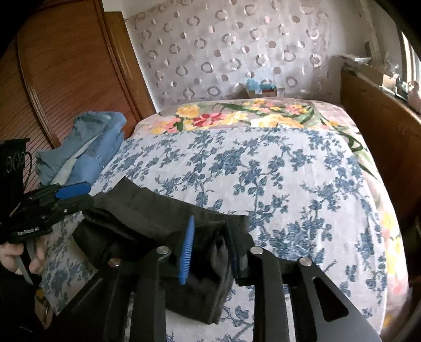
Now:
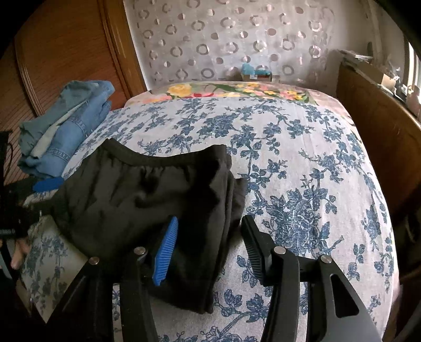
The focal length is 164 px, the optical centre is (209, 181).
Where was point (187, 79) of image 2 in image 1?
[195, 98]
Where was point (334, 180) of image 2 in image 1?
[331, 209]
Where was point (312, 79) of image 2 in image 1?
[315, 88]
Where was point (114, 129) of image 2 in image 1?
[130, 162]
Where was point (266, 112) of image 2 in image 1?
[271, 143]
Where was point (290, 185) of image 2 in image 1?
[291, 218]
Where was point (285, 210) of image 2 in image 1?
[285, 241]
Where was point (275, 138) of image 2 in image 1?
[279, 172]
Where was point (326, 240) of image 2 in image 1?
[320, 264]
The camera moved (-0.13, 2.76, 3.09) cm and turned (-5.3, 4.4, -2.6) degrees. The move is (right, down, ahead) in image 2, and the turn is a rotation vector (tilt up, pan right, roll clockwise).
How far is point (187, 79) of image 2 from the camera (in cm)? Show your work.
In image 1: (195, 98)
Lens distortion: too large to triangulate
Estimated depth ≈ 168.0 cm
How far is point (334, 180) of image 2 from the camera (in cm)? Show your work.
In image 1: (331, 209)
Lens distortion: too large to triangulate
Estimated depth ≈ 14.7 cm
